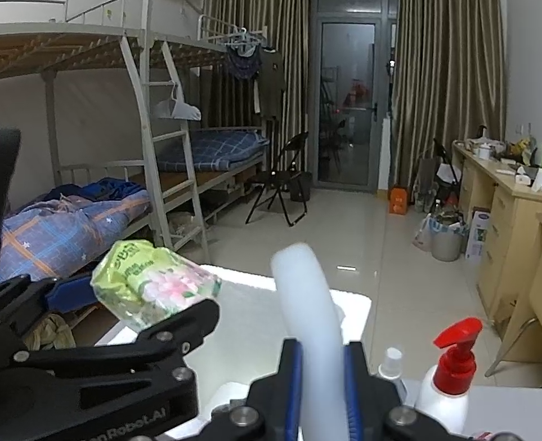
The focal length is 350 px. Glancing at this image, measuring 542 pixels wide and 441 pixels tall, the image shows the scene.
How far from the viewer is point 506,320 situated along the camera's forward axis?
136.9cm

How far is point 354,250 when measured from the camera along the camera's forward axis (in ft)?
8.055

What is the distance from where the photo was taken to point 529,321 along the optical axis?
3.341ft

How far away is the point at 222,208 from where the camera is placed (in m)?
3.073

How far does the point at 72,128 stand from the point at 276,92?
6.668 feet

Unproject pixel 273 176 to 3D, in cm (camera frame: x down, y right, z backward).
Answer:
(-39.7, 2.1, -307.4)

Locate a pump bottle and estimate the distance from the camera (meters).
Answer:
(451,385), 0.184 meters

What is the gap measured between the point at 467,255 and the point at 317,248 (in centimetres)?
111.8

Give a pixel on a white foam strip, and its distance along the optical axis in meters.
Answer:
(316, 329), 0.121 meters

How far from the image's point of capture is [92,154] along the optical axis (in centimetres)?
254.6

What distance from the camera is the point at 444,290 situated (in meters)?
1.888

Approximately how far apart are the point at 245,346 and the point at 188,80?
389.8 centimetres

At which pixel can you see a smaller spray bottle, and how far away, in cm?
(392, 368), 25.8 cm

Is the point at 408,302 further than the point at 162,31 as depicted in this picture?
No

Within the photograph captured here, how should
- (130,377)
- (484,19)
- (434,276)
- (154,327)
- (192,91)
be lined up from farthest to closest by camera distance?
(192,91) > (484,19) > (434,276) > (154,327) > (130,377)

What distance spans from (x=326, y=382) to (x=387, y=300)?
6.205 feet

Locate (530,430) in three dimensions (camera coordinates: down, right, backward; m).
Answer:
(0.237, 0.294, -0.257)

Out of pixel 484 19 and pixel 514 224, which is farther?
pixel 484 19

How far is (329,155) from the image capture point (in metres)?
3.874

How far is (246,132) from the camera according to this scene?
355.7 centimetres
